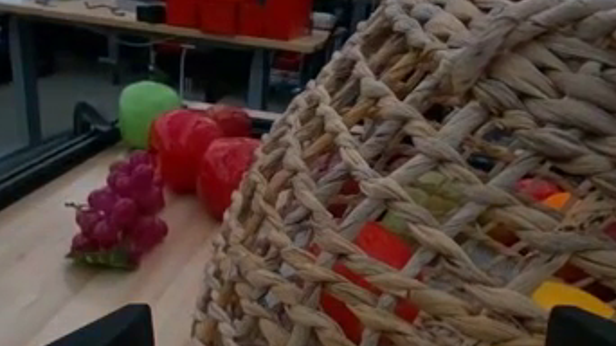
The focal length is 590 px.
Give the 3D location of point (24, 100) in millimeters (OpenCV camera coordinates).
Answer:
(-1415, -358, 2946)

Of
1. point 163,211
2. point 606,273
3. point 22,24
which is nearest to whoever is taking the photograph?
point 606,273

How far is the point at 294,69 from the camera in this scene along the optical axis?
96.34 inches

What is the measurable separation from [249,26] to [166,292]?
1.876 m

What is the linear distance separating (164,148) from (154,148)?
28 mm

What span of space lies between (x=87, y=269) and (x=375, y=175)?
337 mm

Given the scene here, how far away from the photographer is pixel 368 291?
164mm

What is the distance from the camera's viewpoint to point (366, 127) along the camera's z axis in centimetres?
18.4

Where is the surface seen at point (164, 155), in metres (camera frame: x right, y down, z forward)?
(-0.144, -0.016, 0.590)

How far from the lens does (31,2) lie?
8.141ft

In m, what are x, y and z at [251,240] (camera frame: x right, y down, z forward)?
(-0.020, 0.025, 0.210)

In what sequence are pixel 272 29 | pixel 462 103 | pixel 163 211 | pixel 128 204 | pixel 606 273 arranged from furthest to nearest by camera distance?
1. pixel 272 29
2. pixel 163 211
3. pixel 128 204
4. pixel 462 103
5. pixel 606 273

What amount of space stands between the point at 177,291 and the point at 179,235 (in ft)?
0.309

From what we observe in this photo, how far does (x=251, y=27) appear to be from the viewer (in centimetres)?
219.1

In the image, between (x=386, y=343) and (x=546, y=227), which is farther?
(x=386, y=343)

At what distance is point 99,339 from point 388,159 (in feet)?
0.355

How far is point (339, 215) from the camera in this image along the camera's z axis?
0.608 ft

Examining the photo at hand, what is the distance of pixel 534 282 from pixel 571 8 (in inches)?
2.70

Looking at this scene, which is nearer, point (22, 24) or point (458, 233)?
point (458, 233)

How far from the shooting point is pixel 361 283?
0.170 meters

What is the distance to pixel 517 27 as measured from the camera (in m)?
0.152

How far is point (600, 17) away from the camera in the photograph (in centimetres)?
14.5

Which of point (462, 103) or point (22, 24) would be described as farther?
point (22, 24)
